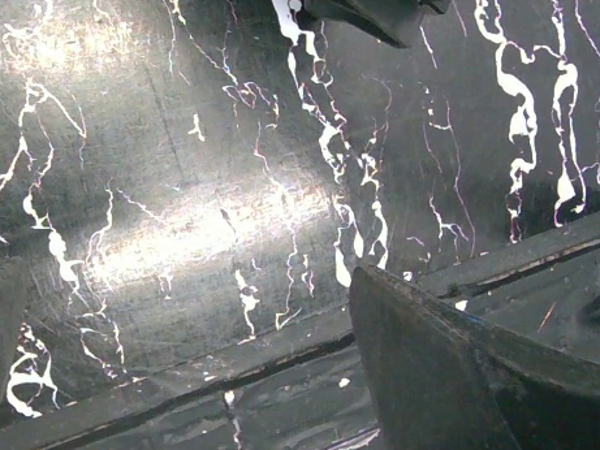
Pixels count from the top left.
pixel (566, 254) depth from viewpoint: 44 centimetres
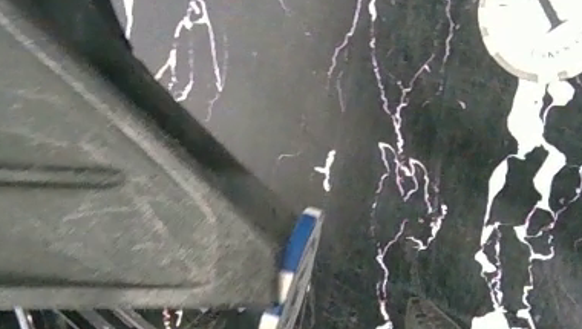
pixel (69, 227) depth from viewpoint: 12 centimetres
